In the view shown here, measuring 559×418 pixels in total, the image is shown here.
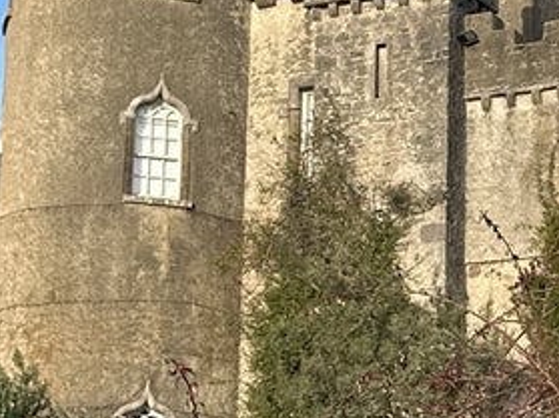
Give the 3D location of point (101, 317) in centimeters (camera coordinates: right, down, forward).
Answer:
(-215, 131, 2220)

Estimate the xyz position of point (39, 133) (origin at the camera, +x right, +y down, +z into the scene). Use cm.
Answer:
(-299, -95, 2298)

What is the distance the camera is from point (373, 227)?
21595 mm

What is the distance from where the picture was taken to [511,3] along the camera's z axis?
23.3 meters

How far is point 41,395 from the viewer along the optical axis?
19.5 m

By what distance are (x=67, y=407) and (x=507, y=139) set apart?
6.19 meters

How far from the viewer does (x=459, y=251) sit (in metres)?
21.6

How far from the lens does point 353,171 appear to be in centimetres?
2218

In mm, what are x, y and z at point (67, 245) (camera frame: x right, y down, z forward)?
(-2589, 441, 22461)

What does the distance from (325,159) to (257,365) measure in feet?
8.70

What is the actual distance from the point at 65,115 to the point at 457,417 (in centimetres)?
1563

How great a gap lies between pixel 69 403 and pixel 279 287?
2.89m

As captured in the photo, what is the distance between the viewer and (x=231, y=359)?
74.0ft

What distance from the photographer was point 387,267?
21333 mm

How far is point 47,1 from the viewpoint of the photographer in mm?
23382

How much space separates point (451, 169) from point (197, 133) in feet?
11.2

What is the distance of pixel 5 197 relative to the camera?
76.5 feet

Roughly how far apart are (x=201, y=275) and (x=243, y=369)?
4.19ft
